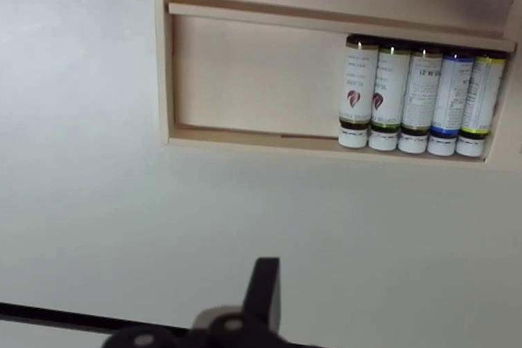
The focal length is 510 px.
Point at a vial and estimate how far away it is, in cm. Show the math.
Pixel: (362, 45)
Endpoints: (353, 124), (363, 37)
Size in the image = √((363 − 353)² + (124 − 37)²) = 88 px
Physical size ≈ 6.1 cm
Distance = focal length × physical size / size in the image = 510 × 6.1 / 88 = 35.4 cm
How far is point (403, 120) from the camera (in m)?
0.387
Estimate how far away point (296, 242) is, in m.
0.445
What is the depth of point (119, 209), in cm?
40.8
